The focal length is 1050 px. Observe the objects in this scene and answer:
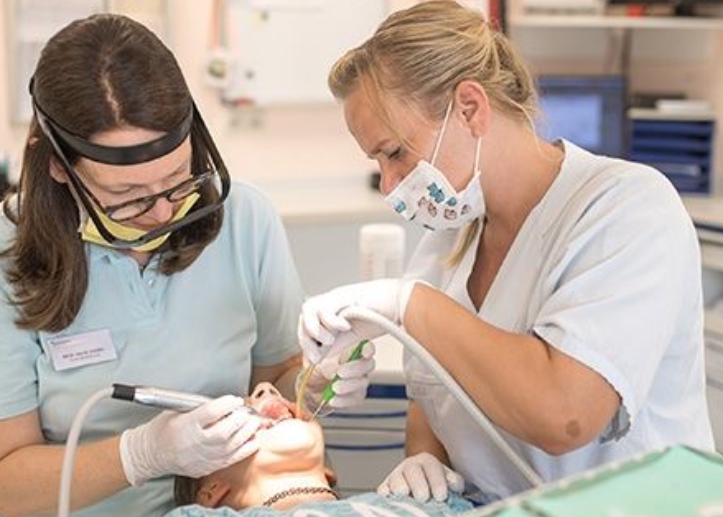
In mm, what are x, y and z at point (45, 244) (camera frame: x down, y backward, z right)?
(-21, -1596, -479)

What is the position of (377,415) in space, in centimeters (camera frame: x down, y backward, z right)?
(33, -218, 3)

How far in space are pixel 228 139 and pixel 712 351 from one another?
1873 millimetres

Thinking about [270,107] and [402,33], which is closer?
[402,33]

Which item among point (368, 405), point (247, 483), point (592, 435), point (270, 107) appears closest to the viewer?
point (592, 435)

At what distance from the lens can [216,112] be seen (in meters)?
3.82

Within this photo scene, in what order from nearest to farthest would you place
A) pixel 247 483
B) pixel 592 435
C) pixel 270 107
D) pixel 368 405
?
pixel 592 435 < pixel 247 483 < pixel 368 405 < pixel 270 107

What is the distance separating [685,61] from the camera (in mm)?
4328

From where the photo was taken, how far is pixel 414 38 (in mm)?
1485

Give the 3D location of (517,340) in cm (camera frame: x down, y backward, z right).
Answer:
(10, -133, 20)

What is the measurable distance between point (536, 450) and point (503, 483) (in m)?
0.10

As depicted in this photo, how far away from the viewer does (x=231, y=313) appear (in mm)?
1763

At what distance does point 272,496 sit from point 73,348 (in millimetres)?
386

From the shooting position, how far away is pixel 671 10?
4213 mm

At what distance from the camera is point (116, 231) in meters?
1.57

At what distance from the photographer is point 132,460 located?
1.50m

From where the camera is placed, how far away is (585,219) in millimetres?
1416

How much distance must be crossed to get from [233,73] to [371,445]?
198cm

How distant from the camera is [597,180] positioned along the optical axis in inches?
57.9

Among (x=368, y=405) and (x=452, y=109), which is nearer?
(x=452, y=109)

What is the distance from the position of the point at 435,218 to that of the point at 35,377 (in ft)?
2.16

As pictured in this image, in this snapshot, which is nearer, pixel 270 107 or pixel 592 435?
pixel 592 435

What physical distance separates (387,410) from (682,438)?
0.81 m
